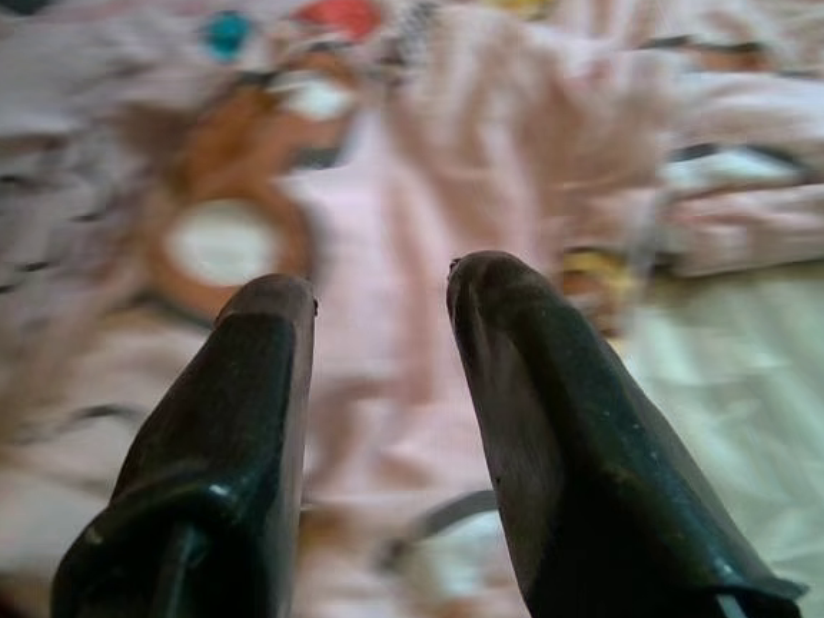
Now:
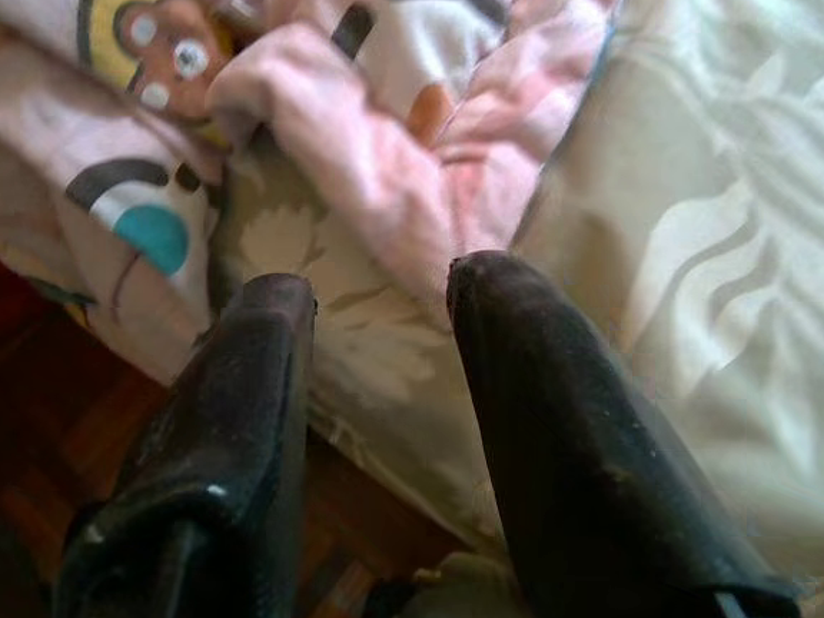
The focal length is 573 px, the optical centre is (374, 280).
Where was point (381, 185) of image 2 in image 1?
out of view
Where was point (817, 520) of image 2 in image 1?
out of view
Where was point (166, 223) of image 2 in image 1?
out of view
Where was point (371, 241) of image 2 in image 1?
out of view
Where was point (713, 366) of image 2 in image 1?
out of view
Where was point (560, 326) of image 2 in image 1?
on the gripper
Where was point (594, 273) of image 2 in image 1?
out of view
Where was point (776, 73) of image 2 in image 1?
hidden
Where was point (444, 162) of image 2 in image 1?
out of view
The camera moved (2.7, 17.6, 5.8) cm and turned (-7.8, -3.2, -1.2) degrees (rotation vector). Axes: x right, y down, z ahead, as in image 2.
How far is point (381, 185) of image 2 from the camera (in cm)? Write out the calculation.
Same point in image 1: out of view, so can't triangulate
Depth by eye ≈ 19.4 cm
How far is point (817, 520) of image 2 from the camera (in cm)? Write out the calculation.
Same point in image 1: out of view, so can't triangulate
Depth by eye ≈ 17.0 cm
